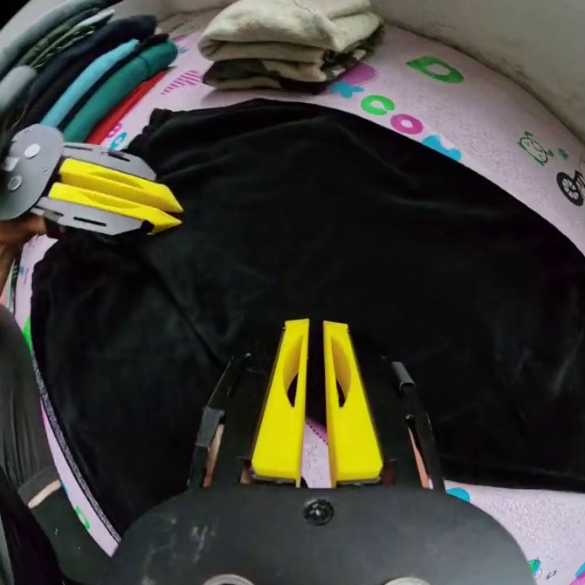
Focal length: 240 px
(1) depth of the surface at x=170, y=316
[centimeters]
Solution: 24.8 cm
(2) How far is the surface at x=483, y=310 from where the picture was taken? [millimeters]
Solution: 193 mm
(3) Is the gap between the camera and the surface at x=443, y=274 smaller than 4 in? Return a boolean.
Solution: false
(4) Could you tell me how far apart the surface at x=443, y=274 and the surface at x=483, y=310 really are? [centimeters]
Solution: 5.5 cm
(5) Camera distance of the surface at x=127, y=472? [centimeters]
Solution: 21.8 cm
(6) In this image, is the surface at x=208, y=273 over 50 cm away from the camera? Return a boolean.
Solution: false
